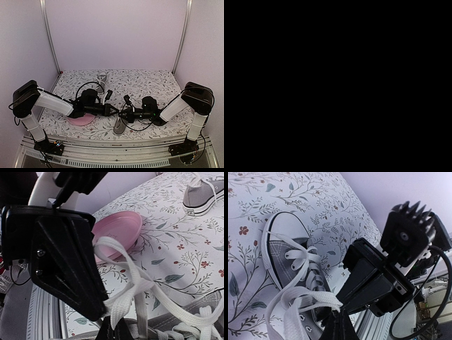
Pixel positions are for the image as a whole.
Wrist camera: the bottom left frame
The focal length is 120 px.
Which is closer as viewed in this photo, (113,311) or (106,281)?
(113,311)

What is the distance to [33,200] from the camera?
83 millimetres

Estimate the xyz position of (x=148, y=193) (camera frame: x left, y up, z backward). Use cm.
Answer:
(-14.8, 25.4, -42.8)

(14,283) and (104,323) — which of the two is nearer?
(104,323)

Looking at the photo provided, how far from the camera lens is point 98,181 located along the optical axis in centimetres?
8.0

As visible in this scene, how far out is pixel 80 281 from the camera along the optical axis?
2.69 inches

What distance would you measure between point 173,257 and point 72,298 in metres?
0.177

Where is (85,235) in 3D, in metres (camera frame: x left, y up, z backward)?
(0.021, 0.016, -0.091)

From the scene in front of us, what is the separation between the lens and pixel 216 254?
14.4cm

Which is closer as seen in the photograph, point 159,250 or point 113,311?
point 113,311

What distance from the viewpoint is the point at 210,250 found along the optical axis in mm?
155

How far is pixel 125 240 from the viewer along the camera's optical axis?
28.1cm

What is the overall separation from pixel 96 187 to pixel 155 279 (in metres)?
0.582

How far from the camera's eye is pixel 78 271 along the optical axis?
71 millimetres

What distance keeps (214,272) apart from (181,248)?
3.04 inches

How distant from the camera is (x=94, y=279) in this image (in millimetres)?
74

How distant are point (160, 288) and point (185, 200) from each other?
0.197 meters
